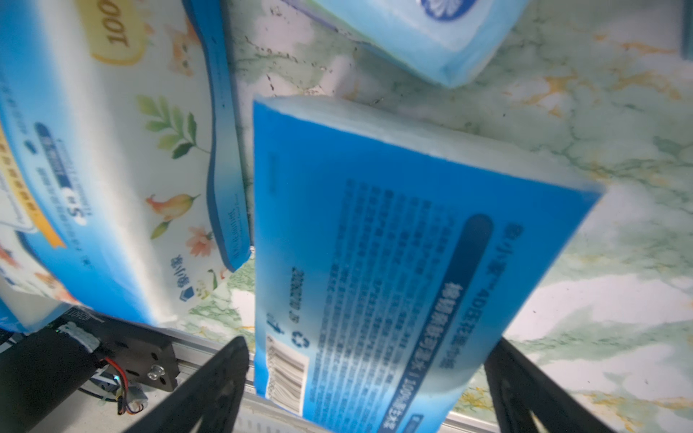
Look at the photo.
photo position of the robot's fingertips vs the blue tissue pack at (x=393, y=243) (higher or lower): lower
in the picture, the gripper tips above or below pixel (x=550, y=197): below
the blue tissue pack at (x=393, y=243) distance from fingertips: 5.4 cm
